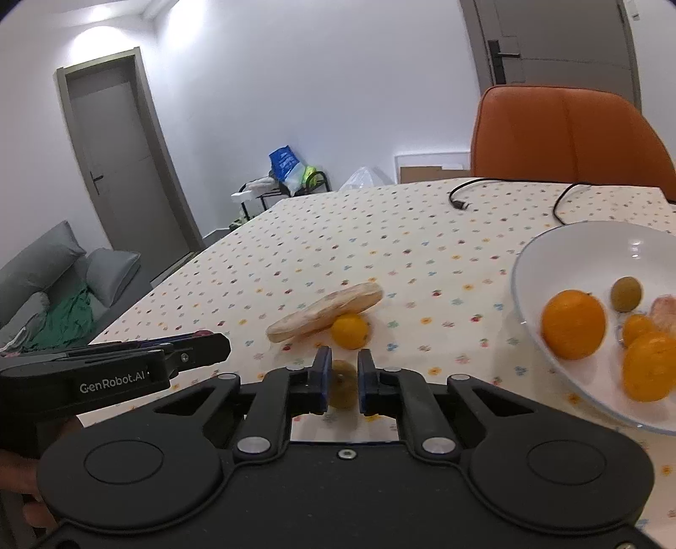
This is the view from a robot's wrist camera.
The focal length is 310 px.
The range offset of pixel (168,214) beyond pixel (233,130) is 42 centimeters.
The vector from pixel (331,434) to pixel (168,214) has a length of 286 centimeters.
The picture puts pixel (187,324) at a depth of 29 centimeters.
From the viewpoint of this photo, pixel (331,434) is 16 centimeters away.
